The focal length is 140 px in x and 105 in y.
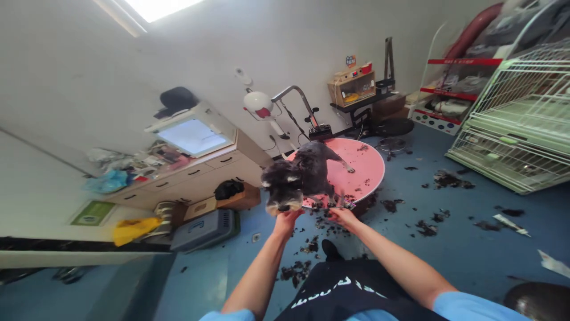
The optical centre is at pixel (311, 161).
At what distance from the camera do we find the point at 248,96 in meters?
1.16

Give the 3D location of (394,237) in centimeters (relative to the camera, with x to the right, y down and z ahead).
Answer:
(68.4, 83.1, 116.0)

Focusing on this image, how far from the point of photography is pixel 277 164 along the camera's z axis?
381 mm

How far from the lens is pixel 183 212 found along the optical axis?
2054 millimetres

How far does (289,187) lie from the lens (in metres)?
0.36

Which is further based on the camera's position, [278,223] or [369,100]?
[369,100]

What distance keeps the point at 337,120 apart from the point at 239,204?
1.96 metres

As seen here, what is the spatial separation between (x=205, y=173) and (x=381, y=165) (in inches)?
72.54

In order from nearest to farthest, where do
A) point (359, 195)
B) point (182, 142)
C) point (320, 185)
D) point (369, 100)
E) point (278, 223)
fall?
point (278, 223)
point (320, 185)
point (359, 195)
point (369, 100)
point (182, 142)

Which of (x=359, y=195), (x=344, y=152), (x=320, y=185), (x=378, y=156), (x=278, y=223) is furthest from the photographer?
(x=344, y=152)

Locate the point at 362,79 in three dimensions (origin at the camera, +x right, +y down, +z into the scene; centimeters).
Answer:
(51.4, -107.9, 140.4)

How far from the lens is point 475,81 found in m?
1.20

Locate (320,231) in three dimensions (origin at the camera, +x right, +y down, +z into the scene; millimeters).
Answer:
(90, 896, 1352)

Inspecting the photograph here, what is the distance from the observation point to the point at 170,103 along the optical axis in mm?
1290

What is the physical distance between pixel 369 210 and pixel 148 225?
112.78 inches

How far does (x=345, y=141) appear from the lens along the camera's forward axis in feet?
3.42

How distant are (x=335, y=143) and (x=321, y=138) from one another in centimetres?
12.7

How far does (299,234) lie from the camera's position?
1.42 meters

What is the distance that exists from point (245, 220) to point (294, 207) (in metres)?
1.86

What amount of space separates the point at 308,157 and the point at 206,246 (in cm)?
218.6

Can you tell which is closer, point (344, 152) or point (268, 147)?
point (344, 152)

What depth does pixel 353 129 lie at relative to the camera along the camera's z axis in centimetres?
199.5

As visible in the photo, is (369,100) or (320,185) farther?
(369,100)
